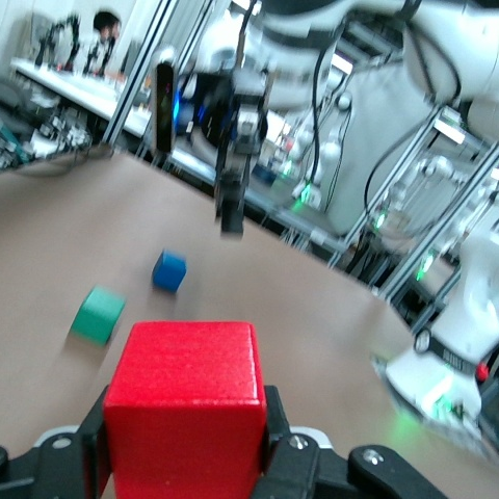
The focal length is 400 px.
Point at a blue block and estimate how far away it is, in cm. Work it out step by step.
Position in the image: (168, 272)
Endpoints: (161, 287), (177, 255)
Span in pixels = √((177 − 161)² + (287 − 255)²) = 36 px
True span ≈ 6.8 cm
Depth = focal length × true span / span in pixels = 400 × 6.8 / 36 = 75.6 cm
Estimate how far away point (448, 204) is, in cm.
150.5
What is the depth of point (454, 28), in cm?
53.9
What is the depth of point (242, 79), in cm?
42.8
